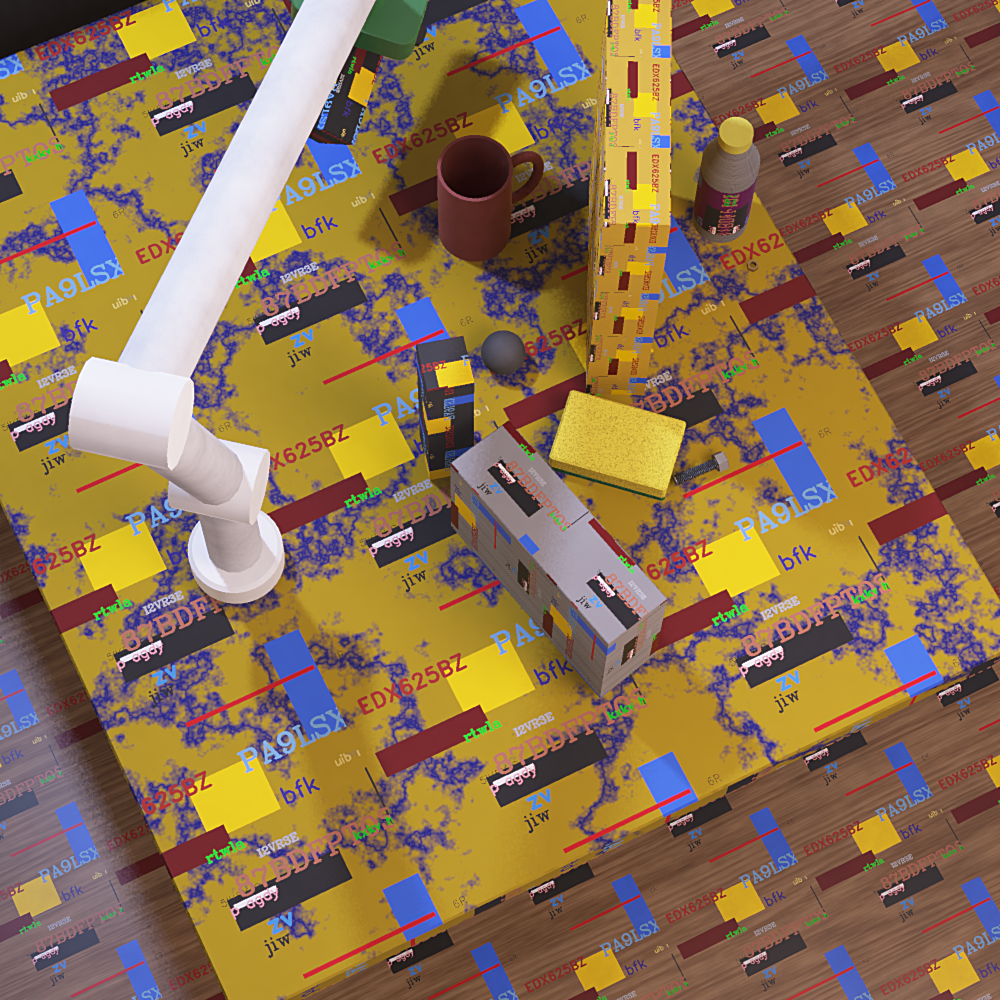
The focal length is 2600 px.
[request] What is the true 3D distance from the surface at 233,312 to the bottle at 726,182?
[reply] 46 cm
[request] Roughly how far is the bolt at 703,468 from the ball at 503,352 in the actual scene?
[reply] 21 cm
[request] How far is the ball at 503,352 from me, looking through this camera?
[reply] 231 cm
[request] Guess how far the bolt at 703,468 is from the lens.
[reply] 230 cm
[request] Next, the distance between the sponge at 617,445 and the surface at 195,544.
[reply] 38 cm
[request] In this picture, how far from the camera is the sponge at 617,445?
[reply] 229 cm
[request] Give an estimate of the distance between the surface at 617,760 and the surface at 84,611.
[reply] 48 cm
